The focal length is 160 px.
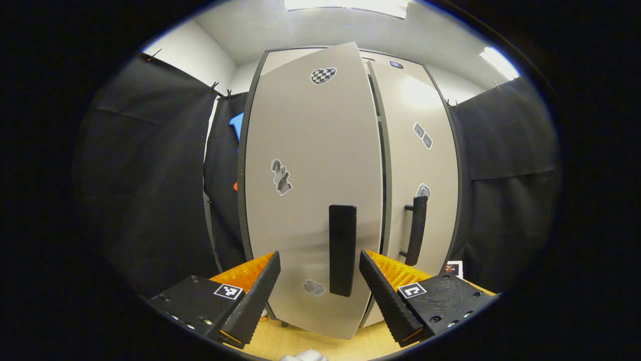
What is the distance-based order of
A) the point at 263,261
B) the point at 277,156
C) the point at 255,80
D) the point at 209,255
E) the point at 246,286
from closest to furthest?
1. the point at 246,286
2. the point at 263,261
3. the point at 277,156
4. the point at 255,80
5. the point at 209,255

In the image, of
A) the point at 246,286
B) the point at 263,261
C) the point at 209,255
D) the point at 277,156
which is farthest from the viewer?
the point at 209,255

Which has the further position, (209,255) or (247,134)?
(209,255)

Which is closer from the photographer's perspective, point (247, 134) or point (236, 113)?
point (247, 134)

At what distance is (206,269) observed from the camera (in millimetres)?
648

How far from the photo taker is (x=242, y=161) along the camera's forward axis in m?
0.285

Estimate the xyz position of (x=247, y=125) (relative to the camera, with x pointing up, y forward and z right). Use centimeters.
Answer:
(13.8, 28.8, -15.4)

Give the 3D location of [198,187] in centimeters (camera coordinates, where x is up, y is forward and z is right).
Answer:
(-2.9, 71.5, -70.2)

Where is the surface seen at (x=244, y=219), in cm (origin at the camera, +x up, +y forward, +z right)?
(-8.0, 28.1, -15.1)

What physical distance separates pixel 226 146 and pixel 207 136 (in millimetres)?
162

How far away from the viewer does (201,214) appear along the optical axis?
0.727 m

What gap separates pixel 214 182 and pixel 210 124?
434 mm

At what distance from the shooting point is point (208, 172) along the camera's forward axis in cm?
79.8

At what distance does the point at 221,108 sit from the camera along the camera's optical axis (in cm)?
81.4

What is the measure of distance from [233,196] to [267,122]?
2.407ft

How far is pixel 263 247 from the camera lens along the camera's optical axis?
0.879 ft

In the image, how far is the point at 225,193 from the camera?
0.827 meters

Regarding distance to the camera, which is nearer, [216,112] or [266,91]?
[266,91]

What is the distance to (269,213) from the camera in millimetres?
262

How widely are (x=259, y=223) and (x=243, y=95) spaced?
1.049m

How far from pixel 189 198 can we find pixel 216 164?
291 mm

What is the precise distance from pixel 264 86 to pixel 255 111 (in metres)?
0.077

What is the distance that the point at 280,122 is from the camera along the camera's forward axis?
258 mm
